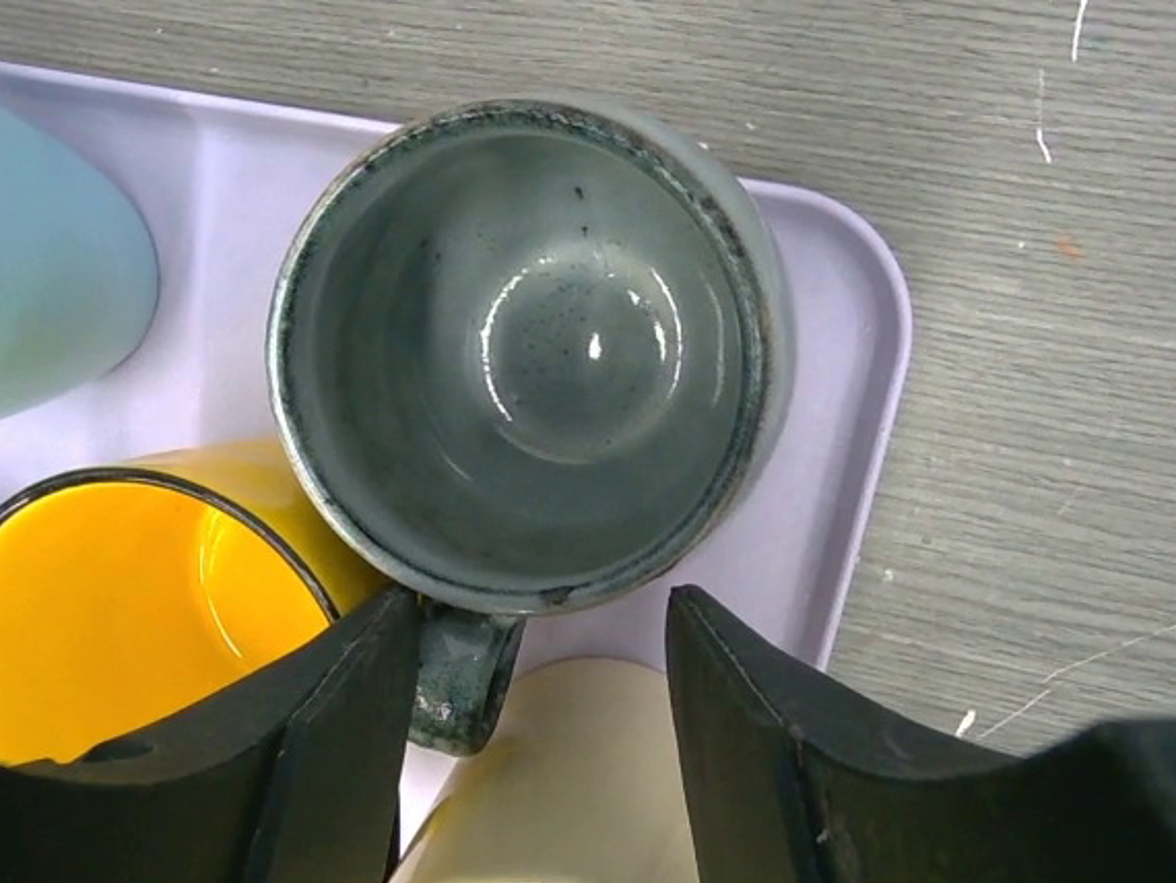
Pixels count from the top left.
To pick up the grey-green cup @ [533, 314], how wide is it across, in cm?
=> 8.4 cm
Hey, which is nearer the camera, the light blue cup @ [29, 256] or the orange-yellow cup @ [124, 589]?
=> The light blue cup
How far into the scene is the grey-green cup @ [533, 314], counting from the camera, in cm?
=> 15.9 cm
